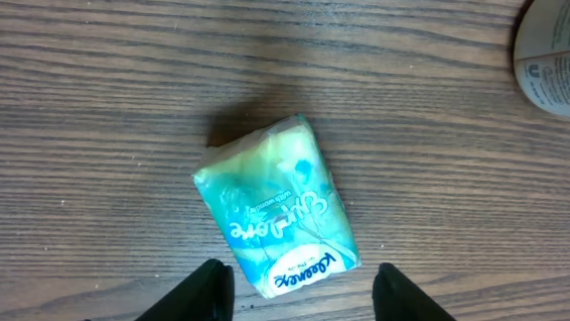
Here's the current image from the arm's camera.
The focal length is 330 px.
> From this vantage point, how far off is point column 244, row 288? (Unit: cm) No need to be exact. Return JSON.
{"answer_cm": 18}
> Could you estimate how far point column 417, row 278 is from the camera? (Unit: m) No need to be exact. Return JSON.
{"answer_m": 0.19}
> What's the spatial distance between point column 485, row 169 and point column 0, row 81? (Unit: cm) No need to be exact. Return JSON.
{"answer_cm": 23}
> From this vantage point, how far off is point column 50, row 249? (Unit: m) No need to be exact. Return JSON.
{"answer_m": 0.17}
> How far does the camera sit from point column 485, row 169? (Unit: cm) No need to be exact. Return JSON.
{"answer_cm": 17}
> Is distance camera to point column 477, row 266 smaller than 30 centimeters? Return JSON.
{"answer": true}
